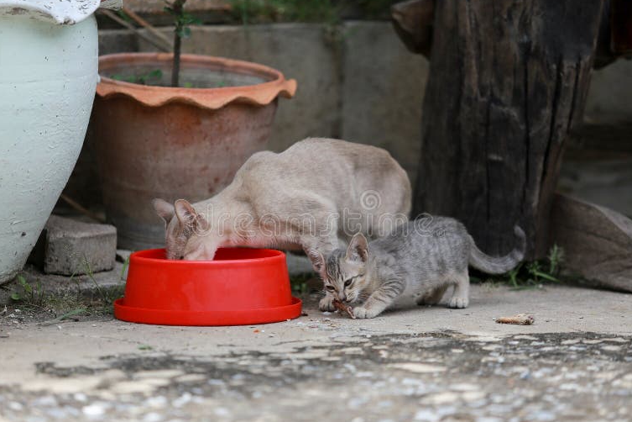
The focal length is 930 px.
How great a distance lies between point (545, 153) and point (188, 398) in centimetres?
310

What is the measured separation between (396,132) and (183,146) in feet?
7.89

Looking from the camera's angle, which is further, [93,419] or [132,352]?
[132,352]

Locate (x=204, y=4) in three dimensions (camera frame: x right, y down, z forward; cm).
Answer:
(-81, -150, 676)

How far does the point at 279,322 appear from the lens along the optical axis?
4456mm

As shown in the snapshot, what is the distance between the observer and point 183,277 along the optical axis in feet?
14.2

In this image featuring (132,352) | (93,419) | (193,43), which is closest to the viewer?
(93,419)

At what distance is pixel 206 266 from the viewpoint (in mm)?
4317

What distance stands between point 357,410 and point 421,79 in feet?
15.2

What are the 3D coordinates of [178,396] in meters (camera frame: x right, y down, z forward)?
(-0.46, 0.61, 3.07)

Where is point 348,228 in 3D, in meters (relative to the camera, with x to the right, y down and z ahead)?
(0.19, 0.10, 5.44)

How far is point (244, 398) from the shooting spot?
308 centimetres

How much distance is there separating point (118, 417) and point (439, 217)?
2.74 meters

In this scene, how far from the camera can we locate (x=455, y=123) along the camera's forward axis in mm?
5597

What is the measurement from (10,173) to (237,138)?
5.68 ft

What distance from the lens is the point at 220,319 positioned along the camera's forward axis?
4.32m

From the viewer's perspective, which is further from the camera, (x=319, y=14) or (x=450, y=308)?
(x=319, y=14)

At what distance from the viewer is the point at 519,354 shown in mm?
3708

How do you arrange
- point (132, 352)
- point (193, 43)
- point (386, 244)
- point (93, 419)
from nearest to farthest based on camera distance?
point (93, 419) → point (132, 352) → point (386, 244) → point (193, 43)

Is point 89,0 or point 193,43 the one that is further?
point 193,43

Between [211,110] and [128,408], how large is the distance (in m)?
2.72

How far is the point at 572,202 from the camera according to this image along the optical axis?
5.72 metres

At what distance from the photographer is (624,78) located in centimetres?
721
